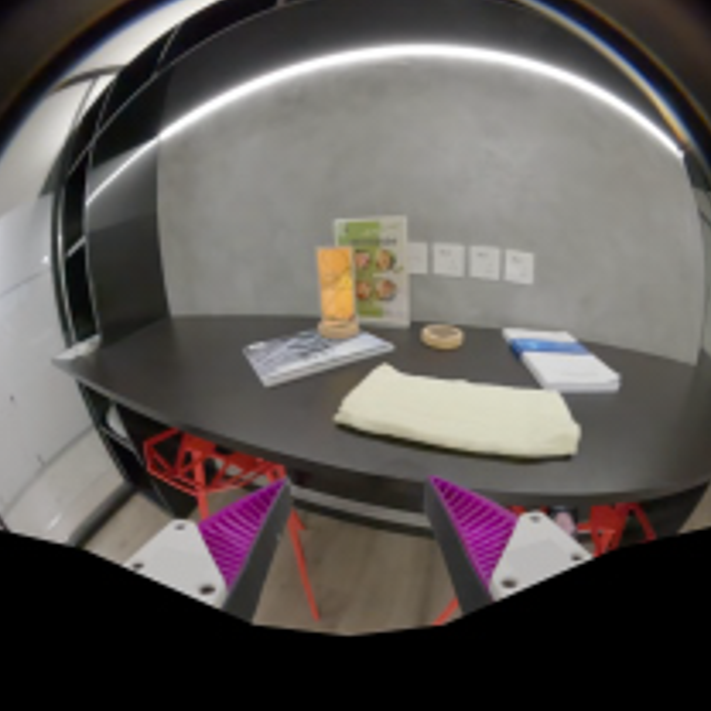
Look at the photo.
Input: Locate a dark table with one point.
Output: (206, 367)
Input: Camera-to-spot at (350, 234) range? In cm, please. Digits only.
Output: 78.9
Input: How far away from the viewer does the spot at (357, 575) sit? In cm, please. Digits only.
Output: 102.7
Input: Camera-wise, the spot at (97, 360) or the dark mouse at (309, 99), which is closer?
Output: can't see any dark mouse
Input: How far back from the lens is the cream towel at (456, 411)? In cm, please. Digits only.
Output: 42.7
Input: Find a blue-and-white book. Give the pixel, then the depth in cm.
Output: (558, 357), 56.4 centimeters
